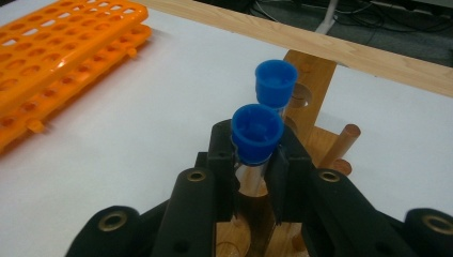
- Where should a text box go to avoid covering the orange rack at pixel (65, 43), right or left?
- Right
- If the orange rack at pixel (65, 43) were pushed sideways toward the image's middle, would it go left or right?
- Right
